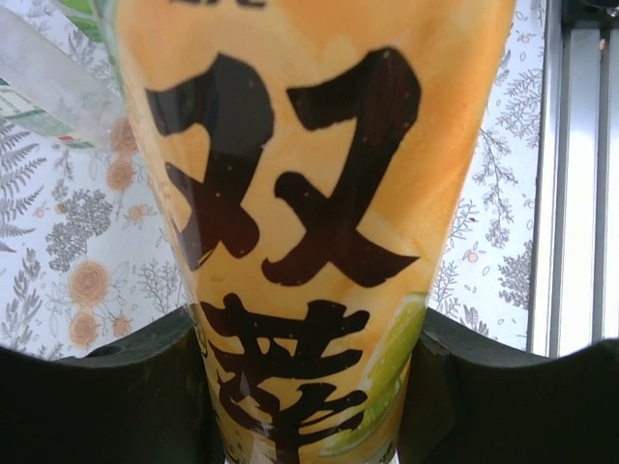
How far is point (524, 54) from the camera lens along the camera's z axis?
12.75 inches

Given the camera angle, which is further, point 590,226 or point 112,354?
point 590,226

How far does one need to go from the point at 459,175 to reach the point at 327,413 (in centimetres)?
5.6

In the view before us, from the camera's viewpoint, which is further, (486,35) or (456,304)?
(456,304)

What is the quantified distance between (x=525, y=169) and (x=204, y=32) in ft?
1.072

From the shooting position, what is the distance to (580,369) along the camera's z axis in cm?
4.1

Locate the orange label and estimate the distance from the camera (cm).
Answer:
(319, 222), 5.8 cm

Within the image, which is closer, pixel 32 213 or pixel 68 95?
pixel 68 95

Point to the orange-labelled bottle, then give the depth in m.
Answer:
(319,193), 0.055 m

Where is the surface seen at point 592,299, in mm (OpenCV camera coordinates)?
(218, 51, 286)

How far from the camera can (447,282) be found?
0.303m

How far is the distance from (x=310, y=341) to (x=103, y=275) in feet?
1.108

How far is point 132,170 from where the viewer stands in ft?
1.190

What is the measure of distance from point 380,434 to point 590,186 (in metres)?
0.305

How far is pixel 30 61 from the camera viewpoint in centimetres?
27.3

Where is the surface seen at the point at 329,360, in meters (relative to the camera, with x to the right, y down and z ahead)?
(0.005, 0.025, 0.073)

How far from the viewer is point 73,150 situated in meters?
0.377

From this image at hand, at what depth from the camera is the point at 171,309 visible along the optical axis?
33.3cm

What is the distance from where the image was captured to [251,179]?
55 millimetres
